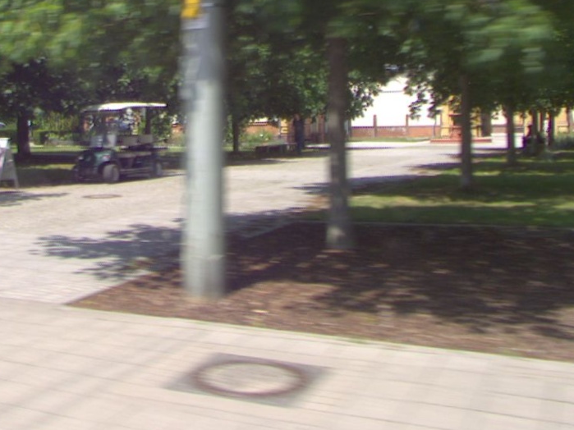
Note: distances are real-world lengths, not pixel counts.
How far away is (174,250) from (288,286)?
2.31 m

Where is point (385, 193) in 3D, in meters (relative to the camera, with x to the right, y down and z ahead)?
(1.84, -0.42, 16.46)

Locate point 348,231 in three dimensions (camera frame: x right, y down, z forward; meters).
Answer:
(0.58, 0.15, 8.44)

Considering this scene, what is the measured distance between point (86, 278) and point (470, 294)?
130 inches

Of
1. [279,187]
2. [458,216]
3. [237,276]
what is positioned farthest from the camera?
[279,187]

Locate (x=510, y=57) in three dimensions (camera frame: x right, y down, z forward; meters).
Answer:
(1.29, -0.91, 5.14)

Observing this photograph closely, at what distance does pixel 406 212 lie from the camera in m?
13.0

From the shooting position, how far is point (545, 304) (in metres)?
6.77

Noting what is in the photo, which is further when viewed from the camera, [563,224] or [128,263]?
[563,224]

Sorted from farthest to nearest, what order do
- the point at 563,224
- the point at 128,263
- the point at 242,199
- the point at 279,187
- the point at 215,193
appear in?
the point at 279,187
the point at 242,199
the point at 563,224
the point at 128,263
the point at 215,193

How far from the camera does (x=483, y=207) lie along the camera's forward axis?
13.7 meters

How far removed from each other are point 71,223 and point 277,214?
3.31 meters

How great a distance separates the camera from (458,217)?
1185cm

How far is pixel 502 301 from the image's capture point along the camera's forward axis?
22.7 ft

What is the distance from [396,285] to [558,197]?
8969 millimetres

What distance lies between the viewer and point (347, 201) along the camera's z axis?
8436 millimetres

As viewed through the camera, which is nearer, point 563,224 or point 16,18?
point 16,18

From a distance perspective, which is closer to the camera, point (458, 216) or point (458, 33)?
point (458, 33)

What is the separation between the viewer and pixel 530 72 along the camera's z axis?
19.6 feet

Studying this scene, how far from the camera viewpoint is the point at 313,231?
432 inches

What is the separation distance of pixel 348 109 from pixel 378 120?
75.5 m

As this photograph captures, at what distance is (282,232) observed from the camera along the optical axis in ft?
35.6

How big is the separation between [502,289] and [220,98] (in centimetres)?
279
